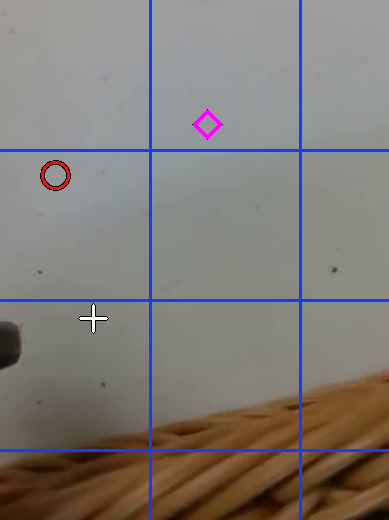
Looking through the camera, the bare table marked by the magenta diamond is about 15.4 cm away.
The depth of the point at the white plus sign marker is 15.9 cm.
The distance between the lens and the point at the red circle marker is 15.3 cm.
